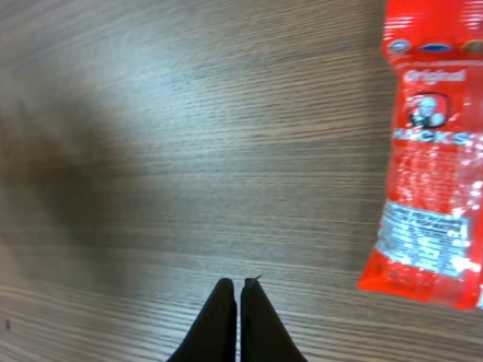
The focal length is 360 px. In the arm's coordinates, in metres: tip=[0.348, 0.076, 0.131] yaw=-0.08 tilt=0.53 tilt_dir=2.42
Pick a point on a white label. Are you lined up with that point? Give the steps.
White label: at (424, 236)
Where the gripper would land: (334, 194)
Gap right in the image ≈ 0.049 m
Gap up in the image ≈ -0.009 m
Image right, in the arm's axes = (cos(yaw), sin(yaw)) = (cos(-0.08), sin(-0.08)) = (0.997, -0.080)
Image up, in the arm's axes = (-sin(yaw), cos(yaw)) = (0.080, 0.997)
Move = gap right × image right + gap up × image up = 0.049 × (0.997, -0.080) + (-0.009) × (0.080, 0.997) = (0.048, -0.013) m
Target = tip + move = (0.348, 0.076) + (0.048, -0.013) = (0.396, 0.063) m
Distance to move = √(0.048² + (-0.013)²) = 0.050 m
Lined up (within 0.02 m)? 0.050 ≥ 0.02, so no
